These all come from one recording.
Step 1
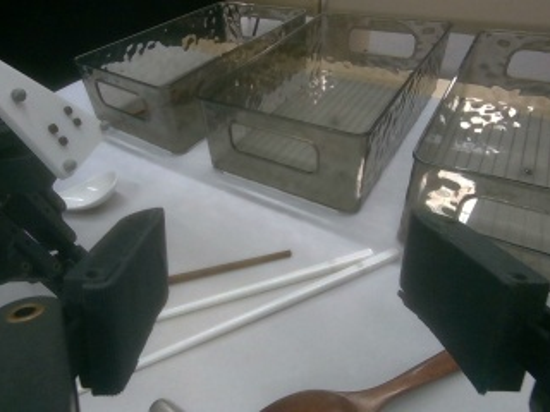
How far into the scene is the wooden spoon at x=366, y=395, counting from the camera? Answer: 198 mm
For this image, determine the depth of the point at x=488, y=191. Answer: 224 mm
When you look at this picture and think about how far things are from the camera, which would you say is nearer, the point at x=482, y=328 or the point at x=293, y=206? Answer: The point at x=482, y=328
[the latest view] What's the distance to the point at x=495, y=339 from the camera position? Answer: 73 mm
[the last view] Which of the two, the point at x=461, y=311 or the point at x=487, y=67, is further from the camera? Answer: The point at x=487, y=67
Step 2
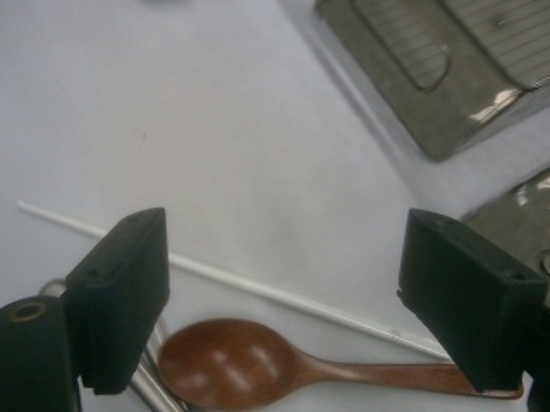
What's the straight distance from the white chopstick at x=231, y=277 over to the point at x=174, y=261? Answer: 32 mm
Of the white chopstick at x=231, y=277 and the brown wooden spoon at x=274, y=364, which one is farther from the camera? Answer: The white chopstick
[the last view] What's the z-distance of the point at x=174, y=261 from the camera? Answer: 201 mm
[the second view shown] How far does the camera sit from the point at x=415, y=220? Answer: 96 mm
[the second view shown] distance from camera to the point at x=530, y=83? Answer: 177 mm
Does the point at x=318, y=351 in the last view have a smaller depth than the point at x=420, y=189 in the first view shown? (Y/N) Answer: Y
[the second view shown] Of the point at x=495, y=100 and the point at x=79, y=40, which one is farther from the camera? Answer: The point at x=79, y=40
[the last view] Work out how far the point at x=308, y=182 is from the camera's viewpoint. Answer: 230 mm
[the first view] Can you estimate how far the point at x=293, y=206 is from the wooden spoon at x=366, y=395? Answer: 162 mm
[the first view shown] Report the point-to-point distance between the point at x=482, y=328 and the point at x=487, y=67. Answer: 424 mm
